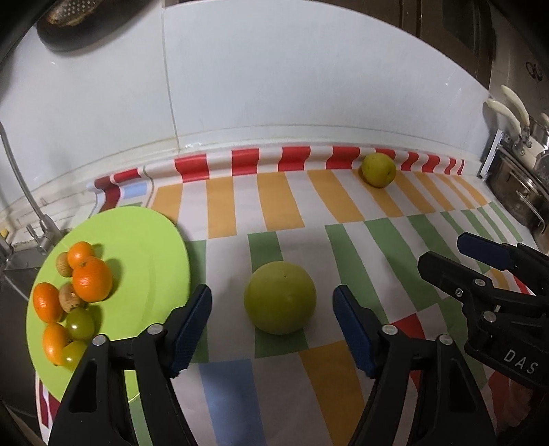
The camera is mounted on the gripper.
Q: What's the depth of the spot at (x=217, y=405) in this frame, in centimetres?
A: The spot at (x=217, y=405) sits about 10.0 centimetres away.
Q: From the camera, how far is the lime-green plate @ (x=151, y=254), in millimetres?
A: Roughly 169 millimetres from the viewpoint.
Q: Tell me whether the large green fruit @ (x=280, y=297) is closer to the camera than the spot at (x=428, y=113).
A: yes
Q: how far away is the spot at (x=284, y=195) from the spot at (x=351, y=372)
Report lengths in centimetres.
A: About 19.7 centimetres.
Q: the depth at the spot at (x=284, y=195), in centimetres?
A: 24.7 centimetres or so.
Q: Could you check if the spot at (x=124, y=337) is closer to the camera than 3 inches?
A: no
